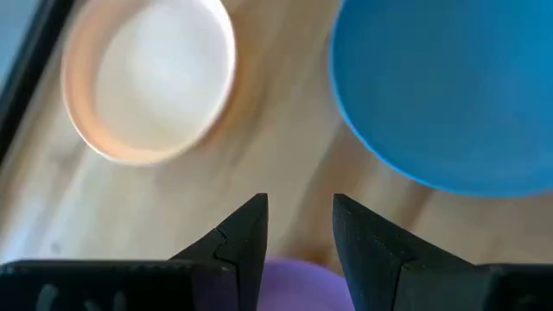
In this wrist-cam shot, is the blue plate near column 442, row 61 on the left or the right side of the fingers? right
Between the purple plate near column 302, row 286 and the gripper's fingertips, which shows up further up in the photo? the gripper's fingertips
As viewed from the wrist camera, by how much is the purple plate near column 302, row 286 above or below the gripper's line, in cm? down: 12 cm
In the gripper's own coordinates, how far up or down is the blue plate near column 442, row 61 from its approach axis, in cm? up: 5 cm
